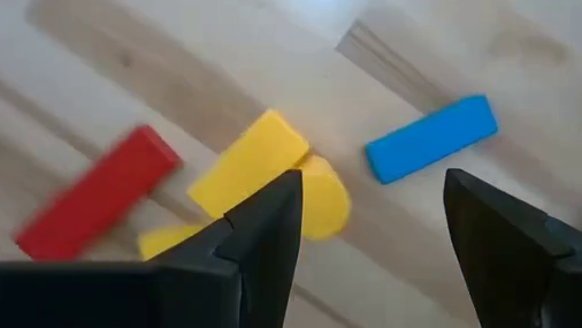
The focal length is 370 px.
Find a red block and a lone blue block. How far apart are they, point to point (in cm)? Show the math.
Red block: at (99, 193), depth: about 19.7 cm
Lone blue block: at (431, 138), depth: about 21.1 cm
Difference in the image plane: about 18.3 cm
Depth difference = 21.1 - 19.7 = 1.4 cm
Total distance = sqrt(difference in the image plane^2 + depth difference^2) = sqrt(18.3^2 + 1.4^2) = 18.4 cm
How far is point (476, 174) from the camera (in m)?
0.23
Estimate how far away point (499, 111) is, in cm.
23.0
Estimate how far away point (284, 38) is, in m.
0.22
